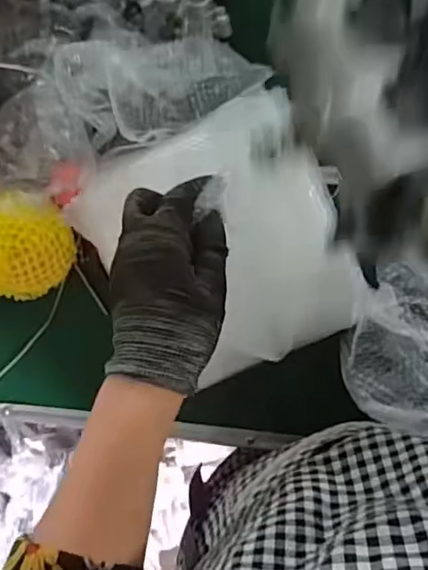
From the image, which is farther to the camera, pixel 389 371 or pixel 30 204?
pixel 30 204

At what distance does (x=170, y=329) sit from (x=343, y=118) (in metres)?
0.160

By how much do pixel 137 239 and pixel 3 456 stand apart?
605 millimetres

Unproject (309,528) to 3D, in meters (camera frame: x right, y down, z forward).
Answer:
(0.049, 0.123, 0.283)

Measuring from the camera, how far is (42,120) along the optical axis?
0.525 meters

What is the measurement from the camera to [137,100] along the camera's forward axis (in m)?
0.518

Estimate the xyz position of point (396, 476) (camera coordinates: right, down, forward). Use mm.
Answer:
(101, 106, 309)

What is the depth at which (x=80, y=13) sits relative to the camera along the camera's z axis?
56.6 cm

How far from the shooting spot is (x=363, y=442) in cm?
34.3

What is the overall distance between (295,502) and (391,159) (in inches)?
7.66

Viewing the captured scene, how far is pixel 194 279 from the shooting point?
32.7 centimetres

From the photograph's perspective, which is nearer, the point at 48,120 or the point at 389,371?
the point at 389,371

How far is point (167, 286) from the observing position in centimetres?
31.7

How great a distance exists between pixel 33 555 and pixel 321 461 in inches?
6.74

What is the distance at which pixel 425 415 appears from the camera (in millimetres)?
412

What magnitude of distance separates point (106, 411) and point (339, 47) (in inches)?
8.65

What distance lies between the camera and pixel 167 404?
1.033 feet

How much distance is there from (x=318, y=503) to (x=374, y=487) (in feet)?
0.112

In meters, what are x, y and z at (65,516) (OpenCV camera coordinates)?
(-0.079, 0.123, 0.304)

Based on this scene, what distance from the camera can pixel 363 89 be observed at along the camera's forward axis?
19.6cm
